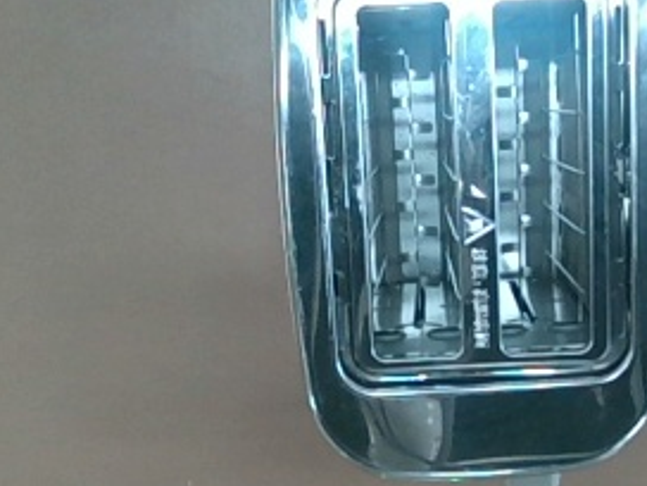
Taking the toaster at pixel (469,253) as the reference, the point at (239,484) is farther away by 21.5 cm.
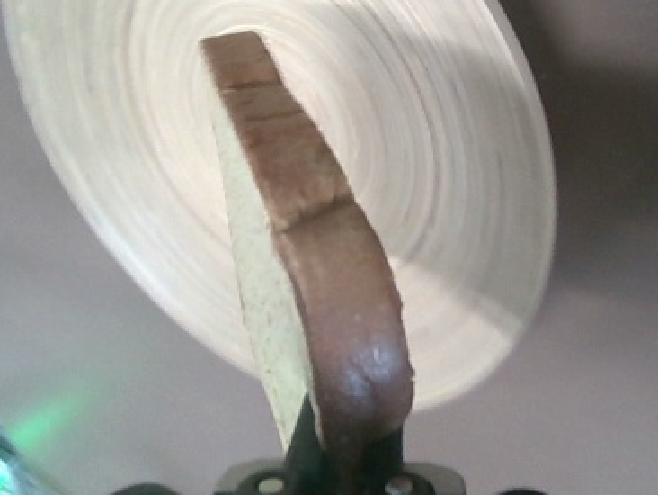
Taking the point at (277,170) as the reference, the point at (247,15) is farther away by 17.3 cm.
